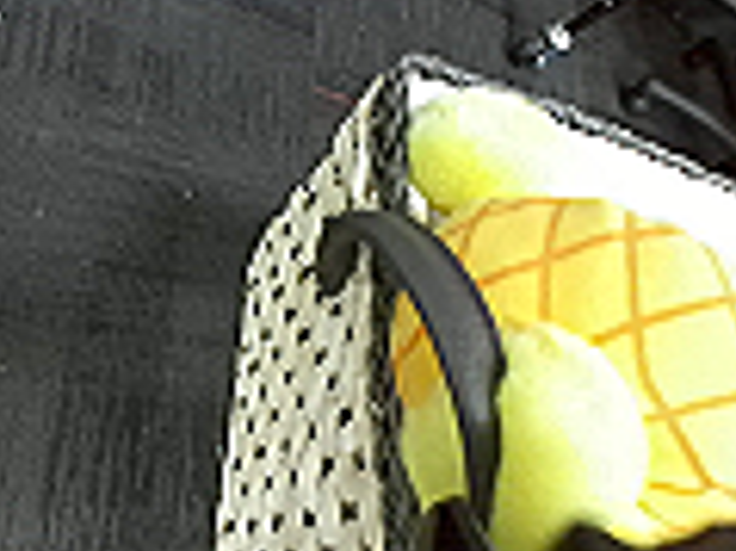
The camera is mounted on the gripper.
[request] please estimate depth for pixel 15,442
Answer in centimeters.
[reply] Approximately 51.2 cm.
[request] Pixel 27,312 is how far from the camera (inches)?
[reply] Pixel 27,312 sits about 21.3 in away.
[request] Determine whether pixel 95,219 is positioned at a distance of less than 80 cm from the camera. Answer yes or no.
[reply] yes
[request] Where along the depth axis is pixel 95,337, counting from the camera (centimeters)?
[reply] It's about 56.8 cm away.
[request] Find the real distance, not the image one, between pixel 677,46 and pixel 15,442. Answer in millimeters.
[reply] About 1693 mm apart.
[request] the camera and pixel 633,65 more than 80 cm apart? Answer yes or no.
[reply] yes
